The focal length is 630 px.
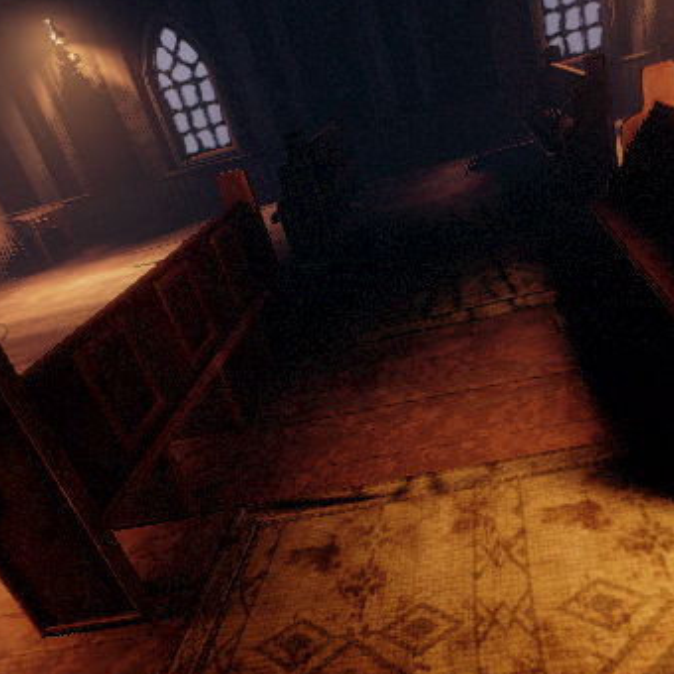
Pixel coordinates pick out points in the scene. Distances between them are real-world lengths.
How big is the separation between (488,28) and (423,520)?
8786mm

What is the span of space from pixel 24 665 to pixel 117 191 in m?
9.74

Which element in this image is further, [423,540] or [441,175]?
[441,175]

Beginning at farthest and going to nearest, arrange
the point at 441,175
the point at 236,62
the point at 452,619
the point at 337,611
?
the point at 236,62
the point at 441,175
the point at 337,611
the point at 452,619

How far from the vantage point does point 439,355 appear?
4145 millimetres

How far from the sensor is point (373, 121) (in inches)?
403

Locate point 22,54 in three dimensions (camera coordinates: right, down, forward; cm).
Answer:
(-478, -437, 1076)

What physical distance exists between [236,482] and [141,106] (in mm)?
8887

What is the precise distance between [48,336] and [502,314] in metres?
5.19

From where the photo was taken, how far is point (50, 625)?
2.85m

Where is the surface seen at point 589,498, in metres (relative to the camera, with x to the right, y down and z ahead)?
(1.05, 0.67, 2.49)

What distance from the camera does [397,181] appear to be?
9860mm

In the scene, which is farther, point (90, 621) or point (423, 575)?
point (90, 621)

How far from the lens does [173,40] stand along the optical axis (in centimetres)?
2875

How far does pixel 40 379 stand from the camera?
8.46 feet

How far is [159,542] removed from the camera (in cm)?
326

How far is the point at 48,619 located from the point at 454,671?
5.89ft

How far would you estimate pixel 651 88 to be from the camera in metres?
4.11

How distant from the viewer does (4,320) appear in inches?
340

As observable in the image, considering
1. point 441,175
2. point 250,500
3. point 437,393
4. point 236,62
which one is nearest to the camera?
point 250,500

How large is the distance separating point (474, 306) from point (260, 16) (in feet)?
23.9

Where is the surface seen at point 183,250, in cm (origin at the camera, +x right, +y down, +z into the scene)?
(-87, -50, 389)

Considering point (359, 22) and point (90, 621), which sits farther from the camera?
point (359, 22)
